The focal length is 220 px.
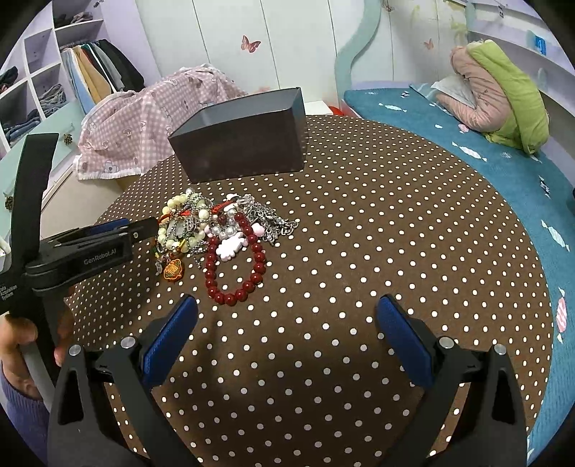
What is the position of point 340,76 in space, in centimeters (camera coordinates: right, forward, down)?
(34.0, 113.3, -101.5)

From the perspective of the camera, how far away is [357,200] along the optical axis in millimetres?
180

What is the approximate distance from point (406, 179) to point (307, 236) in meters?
0.114

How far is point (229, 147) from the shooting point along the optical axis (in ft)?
0.687

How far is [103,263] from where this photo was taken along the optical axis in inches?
4.07

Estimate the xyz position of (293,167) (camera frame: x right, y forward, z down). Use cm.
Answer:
(0.6, 22.1, -6.8)

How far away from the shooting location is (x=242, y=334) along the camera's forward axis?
0.126m

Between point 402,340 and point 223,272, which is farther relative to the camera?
point 223,272

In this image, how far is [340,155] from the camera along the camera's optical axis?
0.229 meters

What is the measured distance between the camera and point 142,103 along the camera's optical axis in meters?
0.563

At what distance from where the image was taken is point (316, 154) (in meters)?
0.241

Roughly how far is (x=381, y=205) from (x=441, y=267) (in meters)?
0.072

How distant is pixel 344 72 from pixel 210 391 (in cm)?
156.7

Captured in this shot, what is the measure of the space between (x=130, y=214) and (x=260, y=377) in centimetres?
27.0

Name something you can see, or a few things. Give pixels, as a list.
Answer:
- teal bed (503, 172)
- dark red bead bracelet (234, 273)

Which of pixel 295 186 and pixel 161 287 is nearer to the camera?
pixel 161 287

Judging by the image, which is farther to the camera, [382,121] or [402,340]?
[382,121]

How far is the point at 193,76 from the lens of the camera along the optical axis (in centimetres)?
80.9
